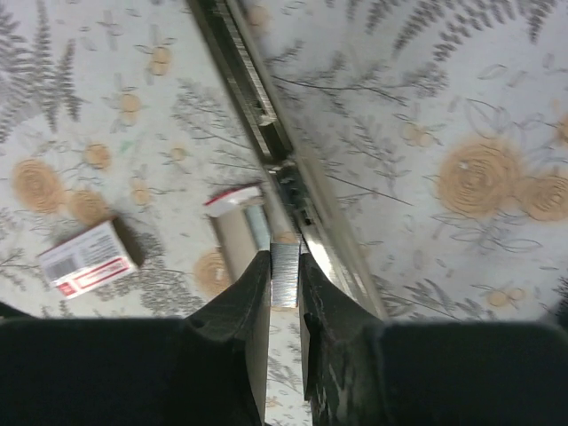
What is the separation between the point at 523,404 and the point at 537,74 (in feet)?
0.666

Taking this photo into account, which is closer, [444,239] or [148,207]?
[444,239]

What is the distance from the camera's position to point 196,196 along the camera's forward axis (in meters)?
0.227

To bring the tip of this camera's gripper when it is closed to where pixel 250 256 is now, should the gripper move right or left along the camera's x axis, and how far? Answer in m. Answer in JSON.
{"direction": "left", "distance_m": 0.024}

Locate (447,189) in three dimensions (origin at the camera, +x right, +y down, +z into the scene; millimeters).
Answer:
(93, -16, 200)

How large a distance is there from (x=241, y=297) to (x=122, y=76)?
183 millimetres

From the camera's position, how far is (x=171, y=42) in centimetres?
20.0

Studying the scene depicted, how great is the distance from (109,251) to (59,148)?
0.078 metres

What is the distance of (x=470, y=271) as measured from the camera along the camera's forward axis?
212 millimetres

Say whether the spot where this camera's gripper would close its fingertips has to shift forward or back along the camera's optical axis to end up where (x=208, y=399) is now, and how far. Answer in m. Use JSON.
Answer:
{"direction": "back", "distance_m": 0.102}

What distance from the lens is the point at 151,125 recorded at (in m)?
0.218

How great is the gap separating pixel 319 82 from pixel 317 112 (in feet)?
0.054

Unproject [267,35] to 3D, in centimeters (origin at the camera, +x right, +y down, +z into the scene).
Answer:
(-1.1, -10.1, 19.1)

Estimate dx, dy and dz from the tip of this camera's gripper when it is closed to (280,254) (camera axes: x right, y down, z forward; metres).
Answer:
(-0.002, -0.004, -0.010)

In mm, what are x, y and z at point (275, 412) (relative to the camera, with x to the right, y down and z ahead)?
(-9, 154, 272)

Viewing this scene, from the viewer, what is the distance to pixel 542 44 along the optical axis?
0.563 feet

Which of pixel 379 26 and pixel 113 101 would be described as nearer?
pixel 379 26

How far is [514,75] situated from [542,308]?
0.459 ft

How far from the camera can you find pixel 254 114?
0.182 metres

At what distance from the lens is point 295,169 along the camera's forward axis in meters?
0.186

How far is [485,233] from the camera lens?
0.204 m

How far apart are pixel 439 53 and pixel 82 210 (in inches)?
9.75

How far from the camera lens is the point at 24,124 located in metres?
0.232

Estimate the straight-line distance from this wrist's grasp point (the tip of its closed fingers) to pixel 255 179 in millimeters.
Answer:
82
